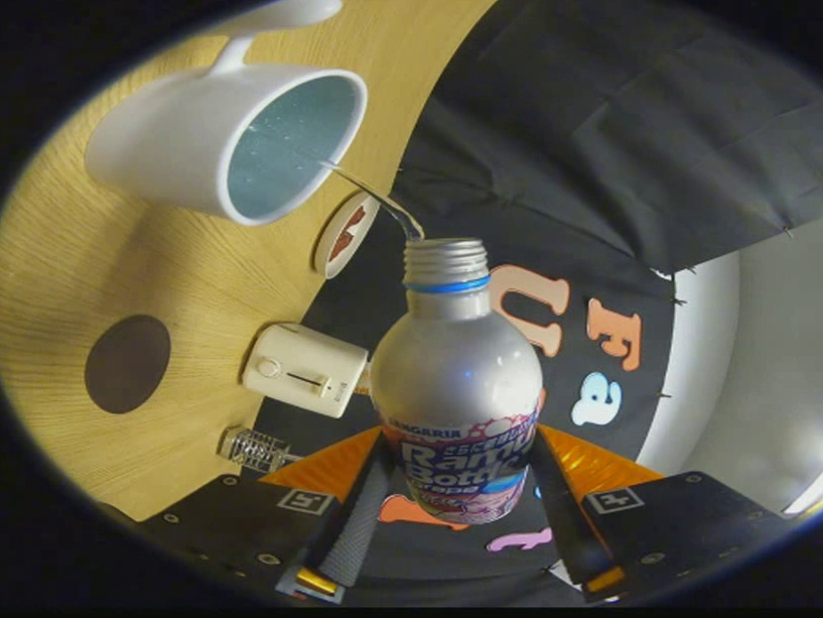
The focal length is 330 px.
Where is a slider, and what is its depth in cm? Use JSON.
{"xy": [319, 384], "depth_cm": 43.5}
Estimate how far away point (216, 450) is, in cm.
36.4
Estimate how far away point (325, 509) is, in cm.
7.0
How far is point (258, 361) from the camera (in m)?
0.386
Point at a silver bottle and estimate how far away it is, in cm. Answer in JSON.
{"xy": [455, 381], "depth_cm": 9.8}
